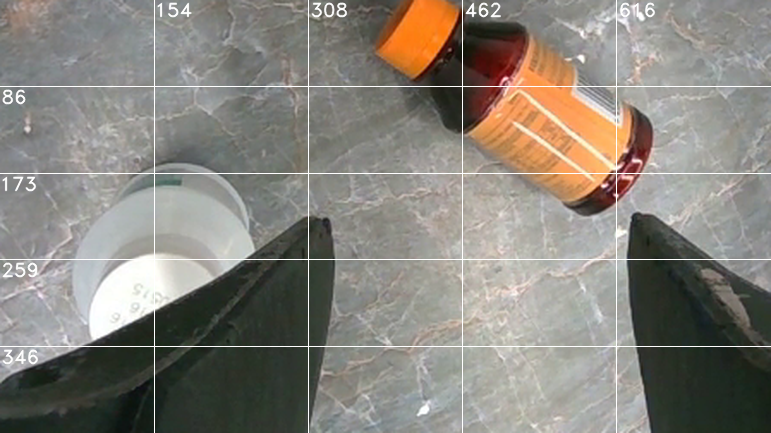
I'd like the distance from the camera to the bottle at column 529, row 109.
24.5 cm
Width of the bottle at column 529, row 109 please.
4.1 cm
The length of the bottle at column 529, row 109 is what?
10.0 cm
